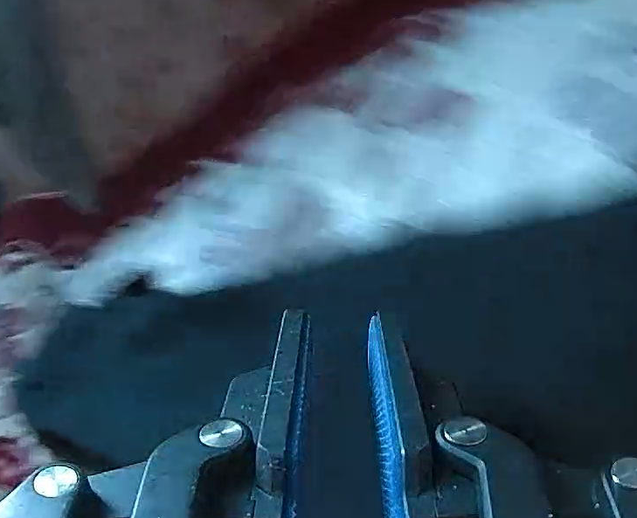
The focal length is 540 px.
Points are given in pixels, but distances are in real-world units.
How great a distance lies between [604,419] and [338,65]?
303 mm

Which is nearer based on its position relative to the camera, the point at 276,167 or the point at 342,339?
the point at 342,339

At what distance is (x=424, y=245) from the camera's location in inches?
8.32

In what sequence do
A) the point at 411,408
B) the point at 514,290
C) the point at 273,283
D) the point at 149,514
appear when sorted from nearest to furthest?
1. the point at 149,514
2. the point at 411,408
3. the point at 514,290
4. the point at 273,283

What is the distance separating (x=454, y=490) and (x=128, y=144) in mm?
648

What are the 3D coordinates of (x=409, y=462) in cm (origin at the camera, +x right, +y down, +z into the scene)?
(1.4, 3.2, 7.9)

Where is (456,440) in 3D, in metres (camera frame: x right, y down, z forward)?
(0.022, 0.029, 0.080)

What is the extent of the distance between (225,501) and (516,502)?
42 mm

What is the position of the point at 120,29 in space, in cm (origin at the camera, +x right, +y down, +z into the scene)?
(-22.2, -24.7, 52.6)

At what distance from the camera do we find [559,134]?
0.18 m

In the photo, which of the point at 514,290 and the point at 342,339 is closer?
the point at 514,290

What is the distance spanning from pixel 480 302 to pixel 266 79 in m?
0.35

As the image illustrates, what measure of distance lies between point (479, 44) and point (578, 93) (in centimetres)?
8.0

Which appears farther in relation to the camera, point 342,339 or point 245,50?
point 245,50

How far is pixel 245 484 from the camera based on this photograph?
80 mm

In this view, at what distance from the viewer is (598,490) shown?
0.226 feet

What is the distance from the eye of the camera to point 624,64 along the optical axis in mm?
172

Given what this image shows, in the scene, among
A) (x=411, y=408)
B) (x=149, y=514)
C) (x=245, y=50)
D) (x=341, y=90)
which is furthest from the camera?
(x=245, y=50)

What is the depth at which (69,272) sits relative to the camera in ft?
2.63

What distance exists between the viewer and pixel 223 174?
0.44 metres

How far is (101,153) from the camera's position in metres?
0.69

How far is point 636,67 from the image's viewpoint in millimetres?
167

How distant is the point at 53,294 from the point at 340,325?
717 millimetres
